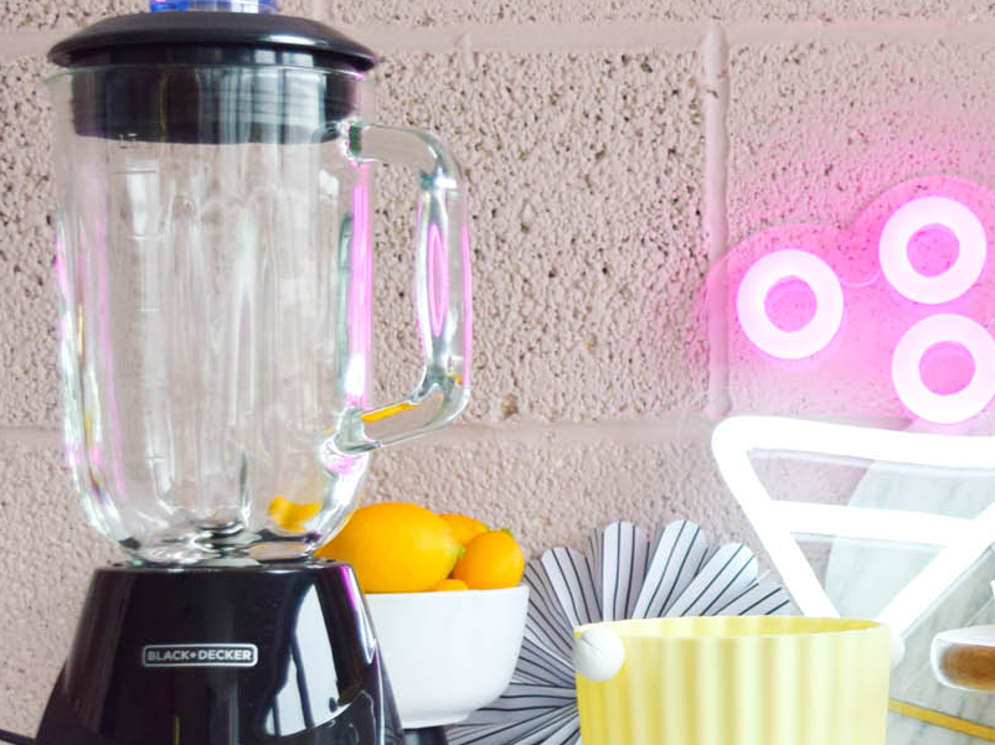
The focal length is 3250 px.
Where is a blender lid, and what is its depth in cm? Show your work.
Pixel: (211, 37)
Opposite edges: (58, 40), (369, 51)
Apparent size = √((369 − 58)² + (51 − 40)²) = 311 px
True size ≈ 11.4 cm
Depth = focal length × true size ÷ apparent size = 3250 × 11.4 ÷ 311 = 119.1 cm
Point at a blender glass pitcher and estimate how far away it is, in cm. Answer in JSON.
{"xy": [231, 278], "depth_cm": 134.9}
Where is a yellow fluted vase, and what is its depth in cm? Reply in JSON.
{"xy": [731, 735], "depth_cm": 122.7}
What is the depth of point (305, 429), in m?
1.35
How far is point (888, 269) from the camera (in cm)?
154.0
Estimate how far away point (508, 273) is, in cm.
155.5
